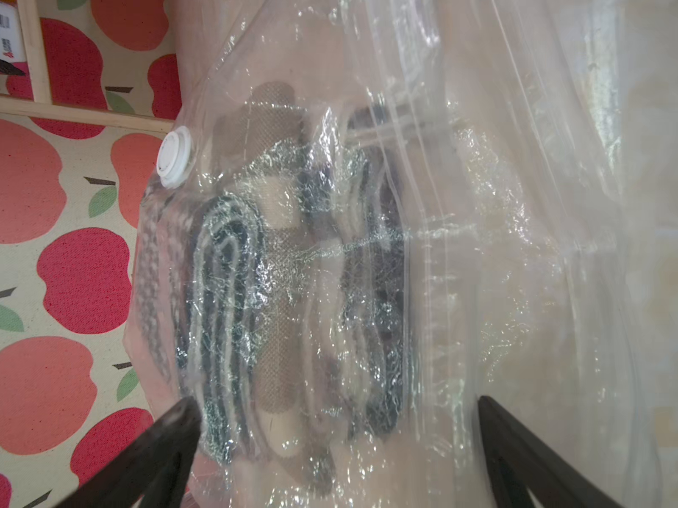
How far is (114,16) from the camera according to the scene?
53.4 cm

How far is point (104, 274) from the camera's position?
0.540 metres

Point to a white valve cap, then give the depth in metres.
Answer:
(175,157), 0.214 metres

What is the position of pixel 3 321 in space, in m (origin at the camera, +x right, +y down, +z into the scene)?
(-0.542, 0.102, 0.459)

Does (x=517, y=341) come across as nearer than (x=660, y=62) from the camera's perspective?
No

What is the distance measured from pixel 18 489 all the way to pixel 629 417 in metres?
0.812

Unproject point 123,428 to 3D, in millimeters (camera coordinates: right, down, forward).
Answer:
(-428, 324, 569)

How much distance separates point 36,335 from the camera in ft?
1.591

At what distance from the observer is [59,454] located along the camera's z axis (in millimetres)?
509

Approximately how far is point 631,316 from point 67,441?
0.790 meters

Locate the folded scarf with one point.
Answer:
(226, 281)

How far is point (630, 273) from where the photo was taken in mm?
142

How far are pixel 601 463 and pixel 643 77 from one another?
0.623 ft

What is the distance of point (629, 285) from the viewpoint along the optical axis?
143 mm

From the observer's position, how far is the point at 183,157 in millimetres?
210

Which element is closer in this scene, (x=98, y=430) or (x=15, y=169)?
(x=15, y=169)

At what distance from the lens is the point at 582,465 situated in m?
0.169

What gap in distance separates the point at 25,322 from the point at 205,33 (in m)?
0.537

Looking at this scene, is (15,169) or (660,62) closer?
(660,62)
